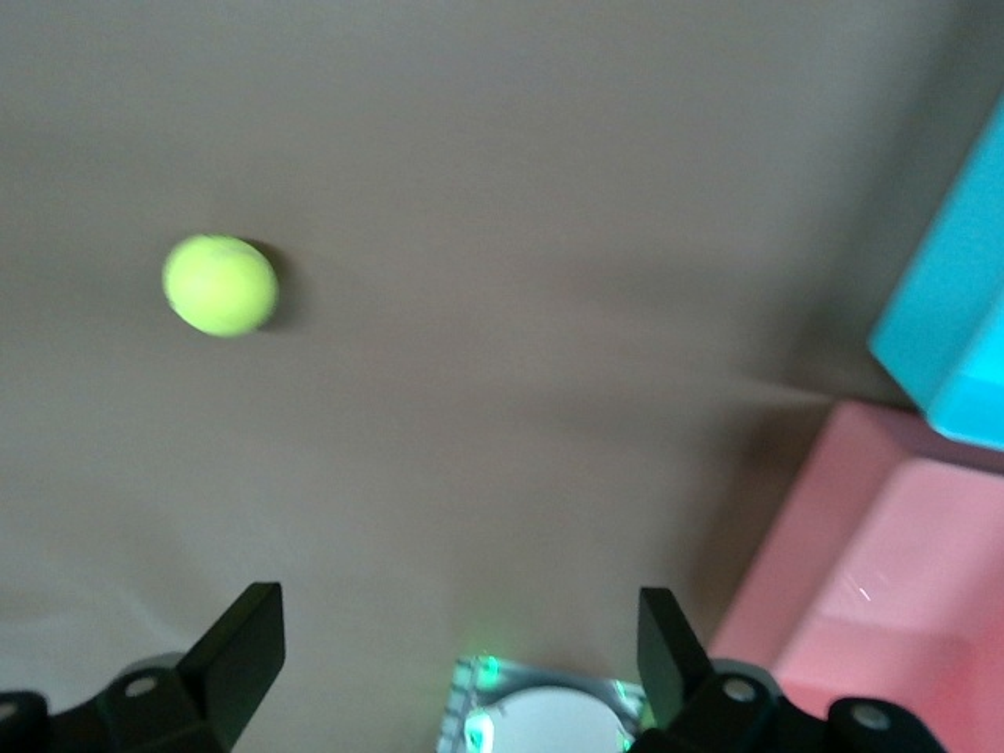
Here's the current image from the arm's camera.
1. Give your best guess for how wide the tennis ball near x=221, y=286 is.
0.07 m.
2. How far away does the pink bin near x=873, y=589 sit from the point where this was shot?
0.53 m.
3. For this image, determine the depth of the tennis ball near x=221, y=286.
0.38 m.
